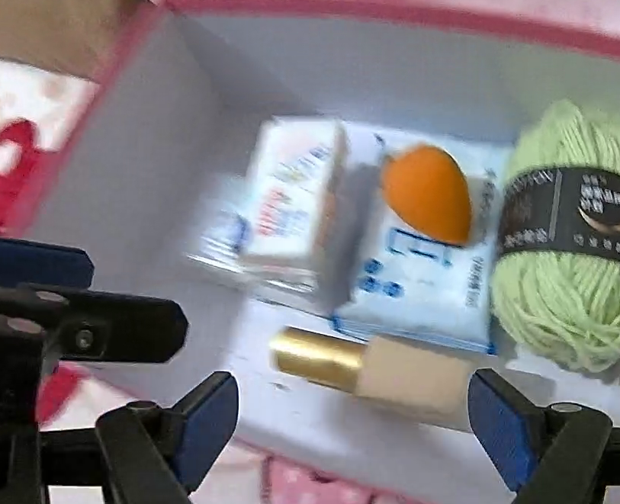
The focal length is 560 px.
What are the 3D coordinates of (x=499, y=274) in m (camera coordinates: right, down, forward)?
(0.078, 0.009, 0.234)

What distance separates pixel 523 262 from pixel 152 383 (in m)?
0.176

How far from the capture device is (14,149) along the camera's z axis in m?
0.414

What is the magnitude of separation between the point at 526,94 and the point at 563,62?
29mm

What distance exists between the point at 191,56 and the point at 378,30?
0.358 feet

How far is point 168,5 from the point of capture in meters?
0.287

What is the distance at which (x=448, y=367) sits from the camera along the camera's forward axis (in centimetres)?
22.9

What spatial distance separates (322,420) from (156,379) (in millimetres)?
83

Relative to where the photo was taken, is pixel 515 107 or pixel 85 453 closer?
pixel 85 453

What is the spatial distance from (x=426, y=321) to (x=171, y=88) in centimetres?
18.3

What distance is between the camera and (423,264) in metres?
0.266

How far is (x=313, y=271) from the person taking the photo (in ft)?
0.834

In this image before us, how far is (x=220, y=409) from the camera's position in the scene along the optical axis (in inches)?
4.61

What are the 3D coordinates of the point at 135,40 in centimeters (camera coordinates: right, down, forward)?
(-9.1, -10.9, 27.9)

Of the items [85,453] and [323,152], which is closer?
[85,453]

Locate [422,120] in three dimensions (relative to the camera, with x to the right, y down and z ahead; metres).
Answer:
(0.060, -0.071, 0.308)

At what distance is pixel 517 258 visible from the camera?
8.84 inches

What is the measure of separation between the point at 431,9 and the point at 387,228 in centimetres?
10.5

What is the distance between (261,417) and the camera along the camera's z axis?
253mm

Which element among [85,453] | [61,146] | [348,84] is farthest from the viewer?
[348,84]

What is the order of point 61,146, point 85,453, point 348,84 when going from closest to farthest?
1. point 85,453
2. point 61,146
3. point 348,84

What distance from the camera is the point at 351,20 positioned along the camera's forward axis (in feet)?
0.871

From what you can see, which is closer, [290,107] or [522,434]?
[522,434]
